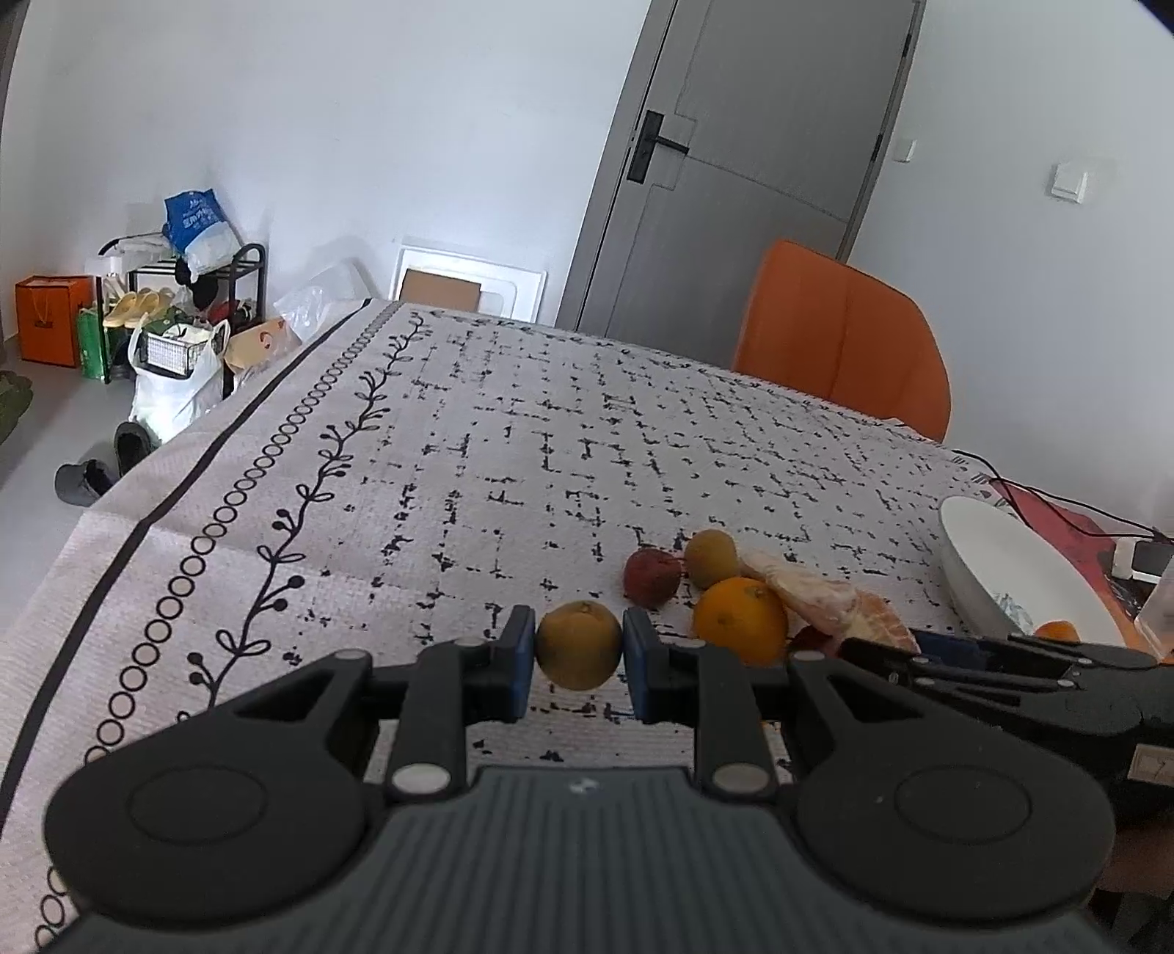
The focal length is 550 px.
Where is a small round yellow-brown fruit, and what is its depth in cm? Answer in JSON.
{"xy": [577, 643], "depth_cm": 12.8}
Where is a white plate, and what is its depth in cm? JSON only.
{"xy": [1009, 577], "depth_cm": 32.7}
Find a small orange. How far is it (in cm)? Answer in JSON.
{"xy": [739, 614], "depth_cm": 19.6}
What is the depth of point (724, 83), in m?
1.27
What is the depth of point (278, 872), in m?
0.04
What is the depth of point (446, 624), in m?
0.19
